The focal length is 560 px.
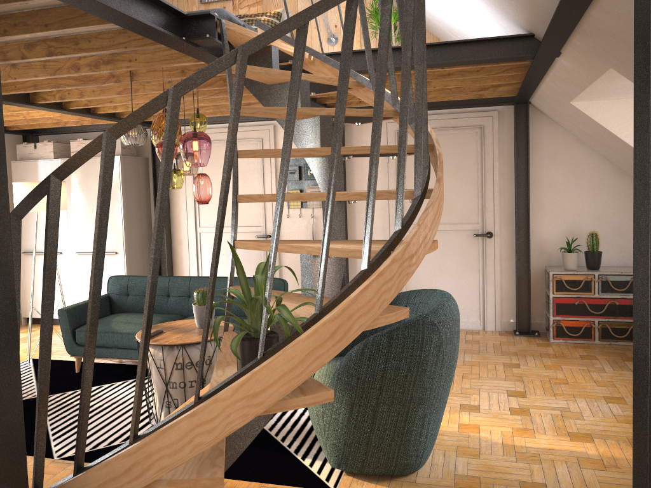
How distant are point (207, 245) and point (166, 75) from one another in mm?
3144

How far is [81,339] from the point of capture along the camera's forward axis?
16.1 feet

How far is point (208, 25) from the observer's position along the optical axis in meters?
2.91

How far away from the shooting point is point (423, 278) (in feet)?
20.1

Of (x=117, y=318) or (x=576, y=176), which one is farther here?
(x=576, y=176)

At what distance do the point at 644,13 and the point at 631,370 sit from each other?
4.22 meters

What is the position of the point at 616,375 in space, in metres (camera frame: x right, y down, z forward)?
(2.33, 1.25, 4.51)

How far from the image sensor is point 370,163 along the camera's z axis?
2146 mm

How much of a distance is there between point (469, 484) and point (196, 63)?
289 cm

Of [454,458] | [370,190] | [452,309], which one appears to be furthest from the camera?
[454,458]

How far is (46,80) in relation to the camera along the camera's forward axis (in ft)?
13.8

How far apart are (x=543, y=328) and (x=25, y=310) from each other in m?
6.01

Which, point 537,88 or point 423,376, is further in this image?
point 537,88

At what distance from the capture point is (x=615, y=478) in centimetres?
298

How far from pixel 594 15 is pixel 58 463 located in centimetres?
378

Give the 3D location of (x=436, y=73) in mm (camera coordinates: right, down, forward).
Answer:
(850, -1124, 4315)

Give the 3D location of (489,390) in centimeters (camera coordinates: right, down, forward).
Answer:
(124, 130, 428)

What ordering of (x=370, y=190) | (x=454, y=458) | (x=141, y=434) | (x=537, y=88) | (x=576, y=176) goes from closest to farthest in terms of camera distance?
(x=141, y=434)
(x=370, y=190)
(x=454, y=458)
(x=537, y=88)
(x=576, y=176)

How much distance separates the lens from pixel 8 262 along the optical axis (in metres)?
1.76

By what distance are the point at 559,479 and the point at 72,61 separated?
385 centimetres

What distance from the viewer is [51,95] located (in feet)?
15.6

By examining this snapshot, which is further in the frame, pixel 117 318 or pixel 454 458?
pixel 117 318

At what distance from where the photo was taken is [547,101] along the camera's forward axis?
504cm
